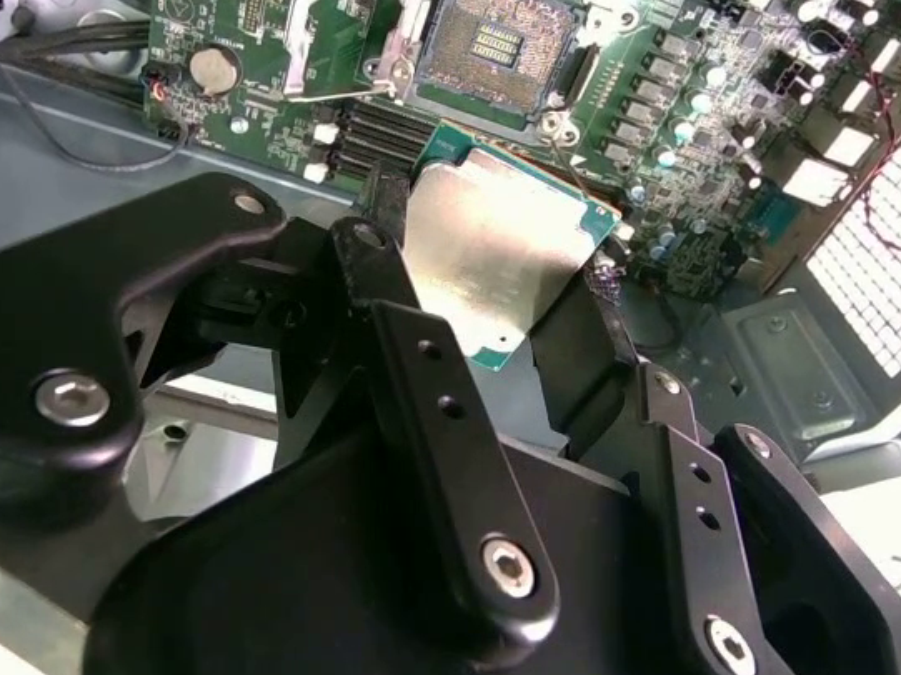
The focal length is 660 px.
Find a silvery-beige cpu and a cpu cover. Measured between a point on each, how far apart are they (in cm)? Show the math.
Silvery-beige cpu: pixel (482, 245), depth ≈ 14.4 cm
Cpu cover: pixel (338, 10), depth ≈ 27.6 cm
Difference across the image ≈ 11.8 cm
Depth difference = 27.6 - 14.4 = 13.2 cm
Total distance = √(difference across the image² + depth difference²) = √(11.8² + 13.2²) = 17.7 cm
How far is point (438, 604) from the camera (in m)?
0.061
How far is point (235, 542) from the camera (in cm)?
6.2
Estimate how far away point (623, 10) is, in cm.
27.1
